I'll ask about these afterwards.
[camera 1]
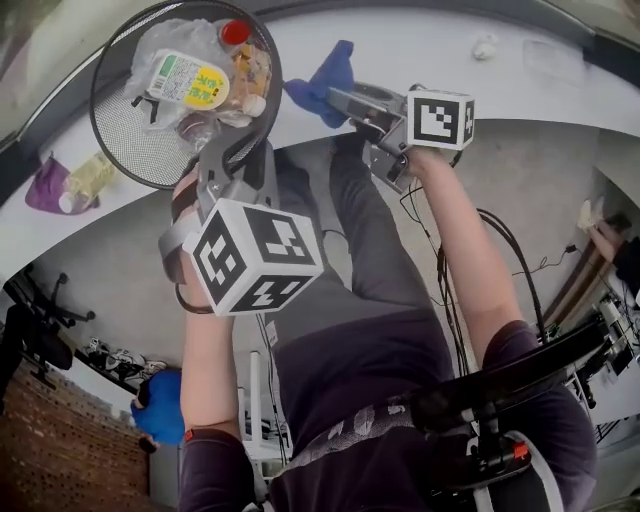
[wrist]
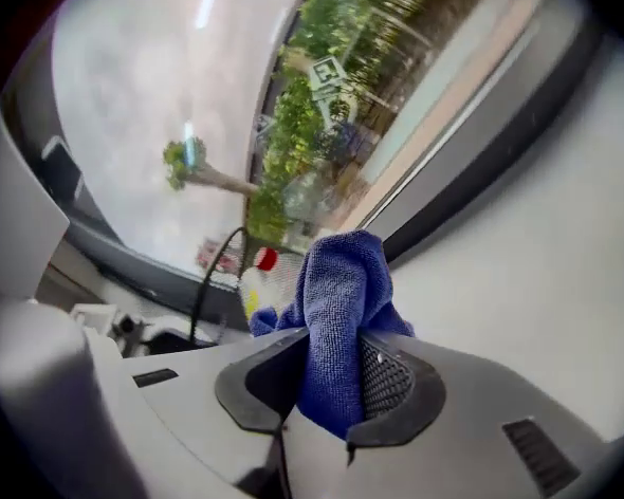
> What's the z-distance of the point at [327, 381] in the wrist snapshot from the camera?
~2.8 inches
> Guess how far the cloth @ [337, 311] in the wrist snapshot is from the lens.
~3.4 inches
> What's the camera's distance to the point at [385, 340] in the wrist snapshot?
~2.9 inches
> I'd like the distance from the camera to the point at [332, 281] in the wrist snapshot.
~3.8 inches
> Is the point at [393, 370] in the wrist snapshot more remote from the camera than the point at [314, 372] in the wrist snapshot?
no
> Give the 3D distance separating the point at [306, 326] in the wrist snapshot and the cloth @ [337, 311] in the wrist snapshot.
~1.0 inches
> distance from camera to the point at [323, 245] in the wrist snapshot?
~4.0 inches
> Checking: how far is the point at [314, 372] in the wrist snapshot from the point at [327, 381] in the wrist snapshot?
~0.3 inches
